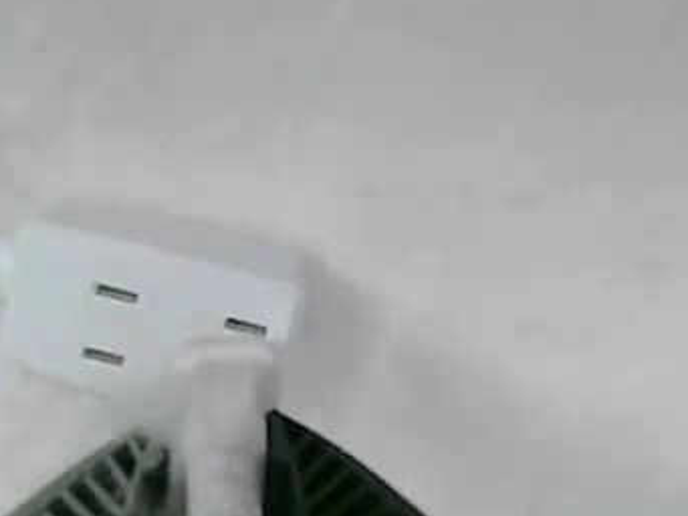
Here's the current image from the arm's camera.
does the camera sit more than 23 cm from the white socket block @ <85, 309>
No.
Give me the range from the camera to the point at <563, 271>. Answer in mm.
172
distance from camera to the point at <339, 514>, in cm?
10.9
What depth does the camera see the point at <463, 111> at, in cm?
15.8
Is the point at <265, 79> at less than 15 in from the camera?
Yes.
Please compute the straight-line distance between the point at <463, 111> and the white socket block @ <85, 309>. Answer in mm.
75
